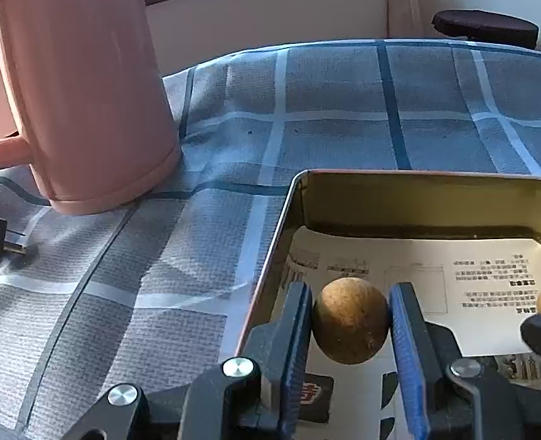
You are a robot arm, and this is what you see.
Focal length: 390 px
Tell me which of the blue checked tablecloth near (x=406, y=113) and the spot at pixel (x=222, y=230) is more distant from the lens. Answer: The blue checked tablecloth near (x=406, y=113)
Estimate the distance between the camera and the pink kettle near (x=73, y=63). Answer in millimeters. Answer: 235 mm
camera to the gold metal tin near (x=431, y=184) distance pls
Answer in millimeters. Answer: 193 mm
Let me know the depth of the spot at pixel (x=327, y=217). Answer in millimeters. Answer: 225 mm
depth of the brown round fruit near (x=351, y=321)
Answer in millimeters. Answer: 107 mm
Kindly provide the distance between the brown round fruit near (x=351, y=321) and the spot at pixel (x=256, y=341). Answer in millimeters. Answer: 29 mm
